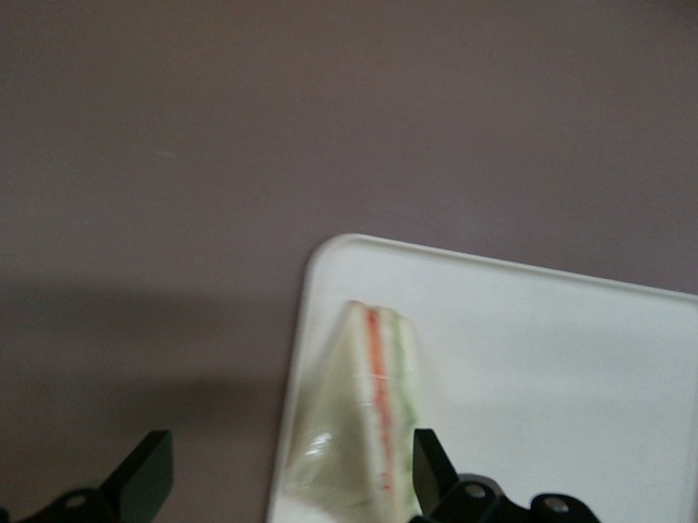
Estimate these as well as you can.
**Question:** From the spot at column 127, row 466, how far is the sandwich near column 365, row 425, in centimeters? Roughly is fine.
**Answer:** The distance is about 22 centimeters.

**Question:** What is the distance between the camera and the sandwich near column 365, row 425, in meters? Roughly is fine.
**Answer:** Around 0.31 meters.

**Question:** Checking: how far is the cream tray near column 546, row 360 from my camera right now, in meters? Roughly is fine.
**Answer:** Roughly 0.35 meters from the viewpoint.

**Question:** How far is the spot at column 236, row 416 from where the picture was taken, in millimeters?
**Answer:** Its depth is about 304 millimeters.

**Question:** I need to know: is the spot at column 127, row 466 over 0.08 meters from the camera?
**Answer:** Yes.

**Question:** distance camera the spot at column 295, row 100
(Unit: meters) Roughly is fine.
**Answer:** Looks like 0.31 meters.

